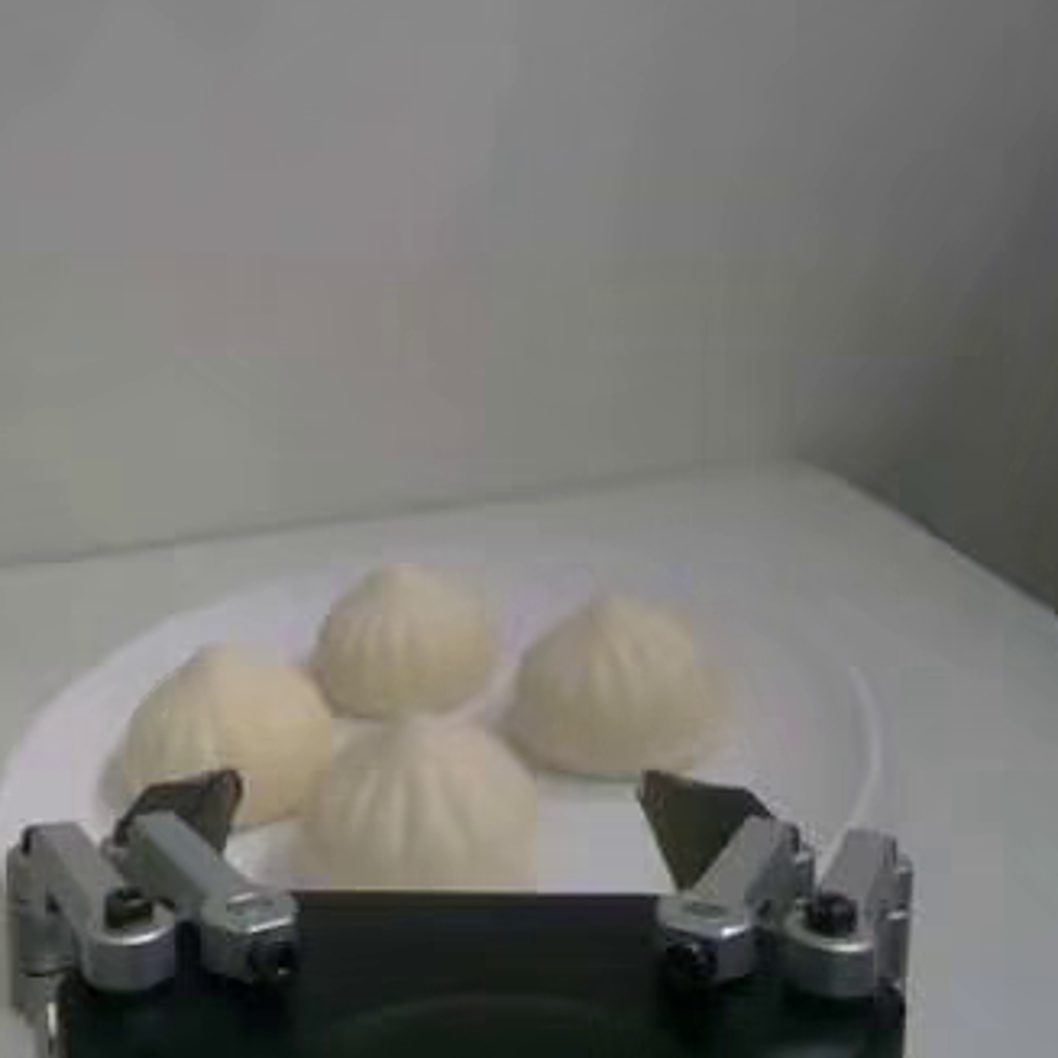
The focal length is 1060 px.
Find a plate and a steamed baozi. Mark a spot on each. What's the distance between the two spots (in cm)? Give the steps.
Plate: at (804, 732), depth ~ 39.6 cm
Steamed baozi: at (406, 642), depth ~ 43.2 cm
Difference in the image plane ~ 15.2 cm
Depth difference = 43.2 - 39.6 = 3.6 cm
Straight-line distance = sqrt(difference in the image plane**2 + depth difference**2) = sqrt(15.2**2 + 3.6**2) = 15.6 cm
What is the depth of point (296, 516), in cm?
68.7
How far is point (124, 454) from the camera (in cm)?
66.5
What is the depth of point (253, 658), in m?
0.399
